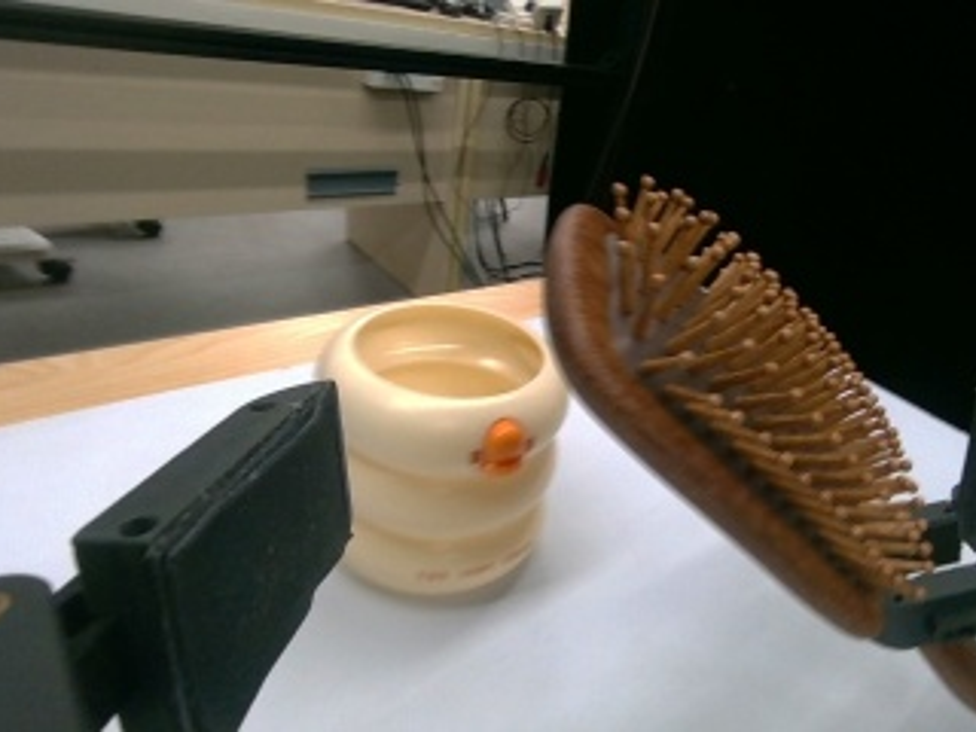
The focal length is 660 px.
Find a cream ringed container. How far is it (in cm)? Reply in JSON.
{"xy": [446, 443], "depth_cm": 23.3}
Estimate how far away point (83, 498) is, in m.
0.290
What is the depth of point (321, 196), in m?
1.435
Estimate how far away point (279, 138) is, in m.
1.312
